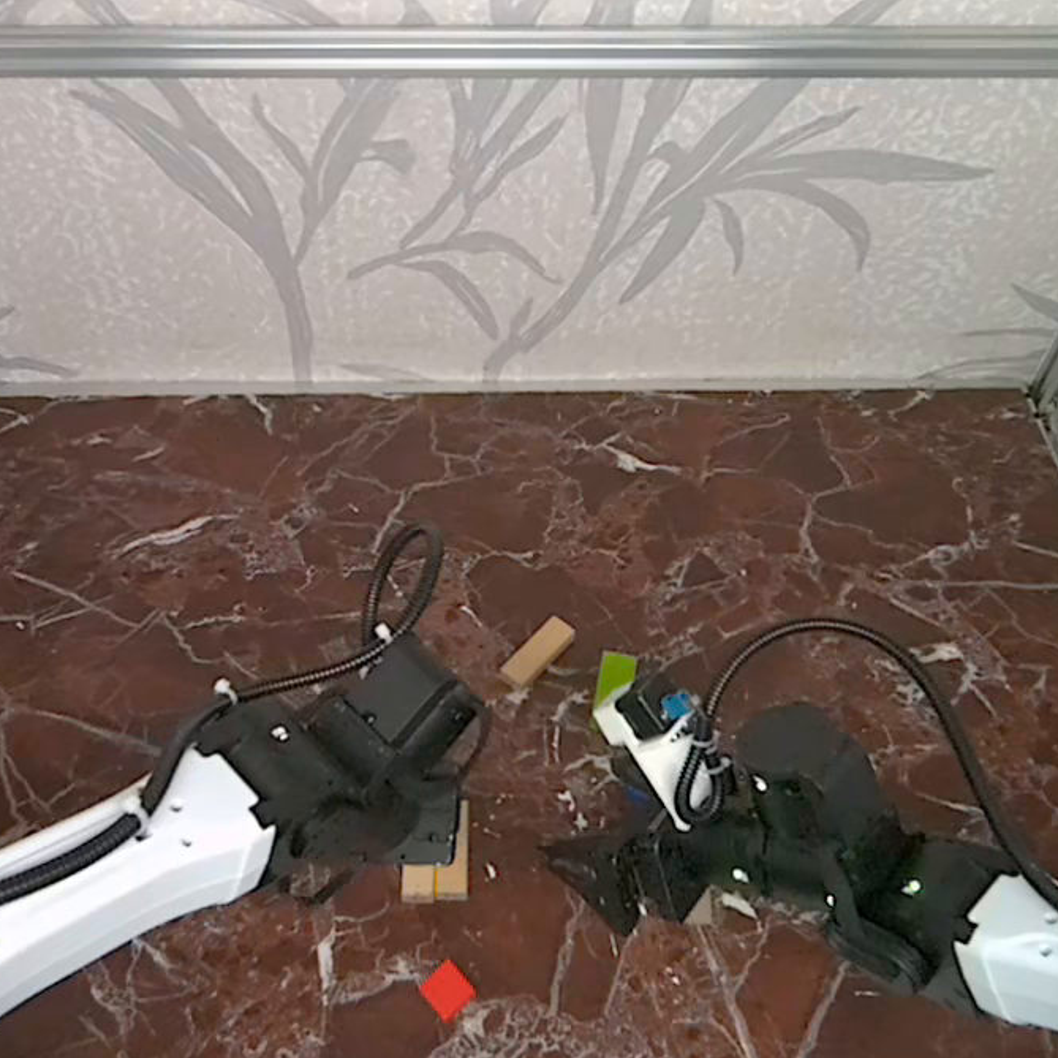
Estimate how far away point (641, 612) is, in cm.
106.9
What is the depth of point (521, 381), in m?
1.277
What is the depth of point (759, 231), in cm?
114.0
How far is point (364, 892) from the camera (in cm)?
89.4
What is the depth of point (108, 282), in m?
1.178
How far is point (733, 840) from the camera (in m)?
0.711
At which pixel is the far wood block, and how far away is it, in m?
(541, 644), 1.028 m
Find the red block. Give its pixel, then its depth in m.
(448, 989), 0.847 m
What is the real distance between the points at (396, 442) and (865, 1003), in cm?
66.0
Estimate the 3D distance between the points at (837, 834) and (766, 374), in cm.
73.0
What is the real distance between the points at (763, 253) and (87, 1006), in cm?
90.2
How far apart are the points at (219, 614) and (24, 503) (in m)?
0.248
